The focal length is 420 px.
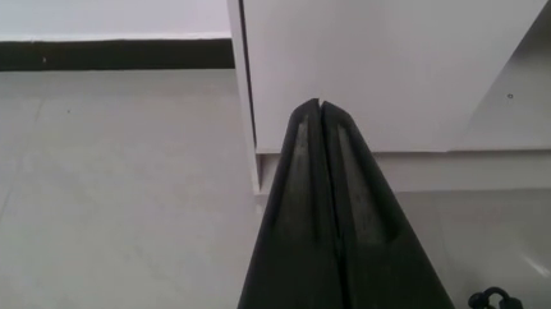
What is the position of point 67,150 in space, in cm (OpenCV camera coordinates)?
(-35.1, -0.8, 70.8)

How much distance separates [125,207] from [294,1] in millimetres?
456

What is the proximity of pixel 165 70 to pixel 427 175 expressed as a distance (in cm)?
50.6

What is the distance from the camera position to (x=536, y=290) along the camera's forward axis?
0.606 metres

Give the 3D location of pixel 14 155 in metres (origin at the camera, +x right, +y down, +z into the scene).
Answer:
(-0.436, 0.000, 0.704)

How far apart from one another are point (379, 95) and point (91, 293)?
476mm

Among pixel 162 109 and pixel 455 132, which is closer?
pixel 455 132

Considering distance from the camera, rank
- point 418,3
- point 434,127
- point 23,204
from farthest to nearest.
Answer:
1. point 23,204
2. point 434,127
3. point 418,3

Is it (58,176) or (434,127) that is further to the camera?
(58,176)

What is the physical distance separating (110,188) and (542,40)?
0.714 m

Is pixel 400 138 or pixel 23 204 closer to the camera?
pixel 400 138

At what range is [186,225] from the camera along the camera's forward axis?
25.53 inches

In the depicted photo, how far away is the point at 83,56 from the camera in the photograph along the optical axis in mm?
757

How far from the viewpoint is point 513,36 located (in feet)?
1.237

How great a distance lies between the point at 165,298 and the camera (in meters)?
0.597

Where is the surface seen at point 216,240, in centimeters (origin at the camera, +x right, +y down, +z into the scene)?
(-8.9, 12.9, 63.8)

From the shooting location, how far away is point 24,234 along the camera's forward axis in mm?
641

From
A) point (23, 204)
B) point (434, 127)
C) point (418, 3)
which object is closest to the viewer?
point (418, 3)

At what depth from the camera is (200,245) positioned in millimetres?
633

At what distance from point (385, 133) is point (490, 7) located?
199 millimetres

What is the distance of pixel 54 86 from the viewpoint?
0.769m

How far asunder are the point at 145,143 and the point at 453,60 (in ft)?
1.671

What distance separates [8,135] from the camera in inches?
28.40
